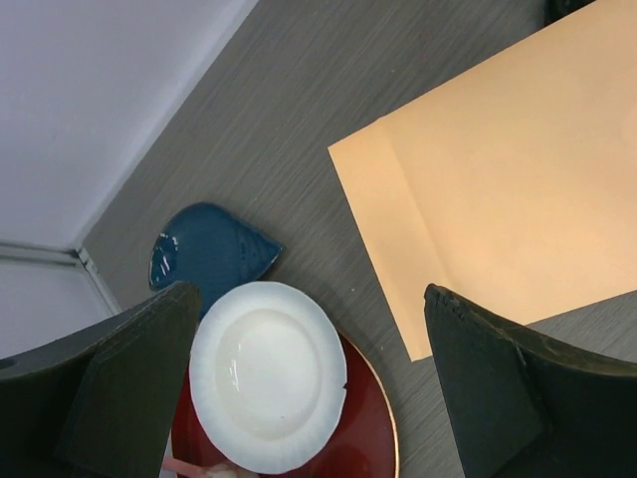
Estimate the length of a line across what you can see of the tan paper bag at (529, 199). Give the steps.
True size ≈ 20.5 cm
Edge pixels: (479, 66), (571, 308)
Size in the image = sqrt((571 - 479)^2 + (308 - 66)^2) = 259 px
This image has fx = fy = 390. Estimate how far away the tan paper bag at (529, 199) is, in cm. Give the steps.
Distance = focal length * true size / size in the image = 390 * 20.5 / 259 = 30.9 cm
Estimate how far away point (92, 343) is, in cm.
8.5
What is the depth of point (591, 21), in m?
0.294
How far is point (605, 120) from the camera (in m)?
0.283
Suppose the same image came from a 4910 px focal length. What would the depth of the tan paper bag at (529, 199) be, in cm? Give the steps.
Distance = focal length * true size / size in the image = 4910 * 20.5 / 259 = 388.6 cm
